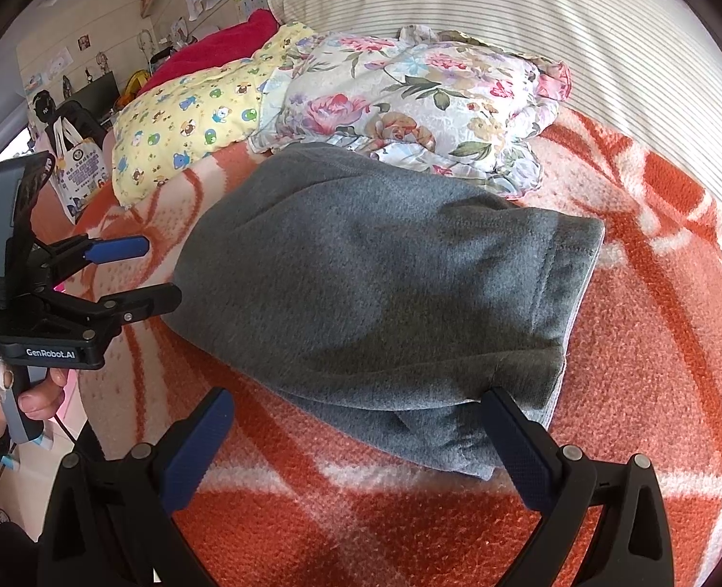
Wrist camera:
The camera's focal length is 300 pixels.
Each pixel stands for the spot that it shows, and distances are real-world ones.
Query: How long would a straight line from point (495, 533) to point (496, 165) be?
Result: around 338 mm
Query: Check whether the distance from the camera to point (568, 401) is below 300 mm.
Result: yes
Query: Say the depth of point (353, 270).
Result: around 173 mm
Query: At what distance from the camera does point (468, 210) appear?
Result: around 181 mm
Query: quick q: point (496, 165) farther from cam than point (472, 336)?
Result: yes
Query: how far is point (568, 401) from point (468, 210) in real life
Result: around 144 mm
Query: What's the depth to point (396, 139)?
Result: around 321 mm
